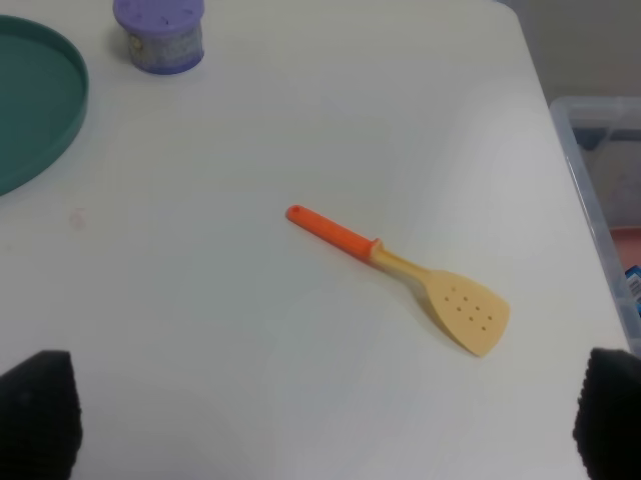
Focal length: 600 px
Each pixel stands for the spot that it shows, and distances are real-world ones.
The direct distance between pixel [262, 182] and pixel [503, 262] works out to 8 inches.
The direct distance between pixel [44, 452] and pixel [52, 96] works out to 19 inches.
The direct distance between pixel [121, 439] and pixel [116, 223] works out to 6 inches.
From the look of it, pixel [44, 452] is 4 inches from the camera.
